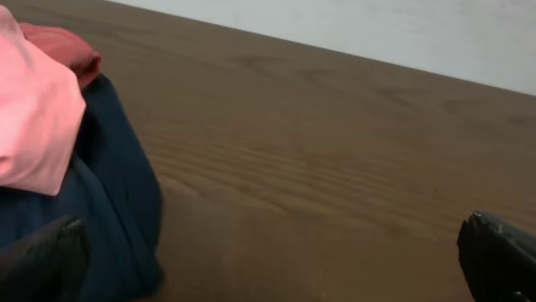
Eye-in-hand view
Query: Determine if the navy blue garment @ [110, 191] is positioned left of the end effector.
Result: yes
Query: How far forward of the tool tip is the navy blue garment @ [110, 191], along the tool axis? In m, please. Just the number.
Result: 0.13
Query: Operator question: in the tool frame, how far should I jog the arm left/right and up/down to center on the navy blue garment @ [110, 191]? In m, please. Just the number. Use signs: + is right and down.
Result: [-0.11, 0.09]
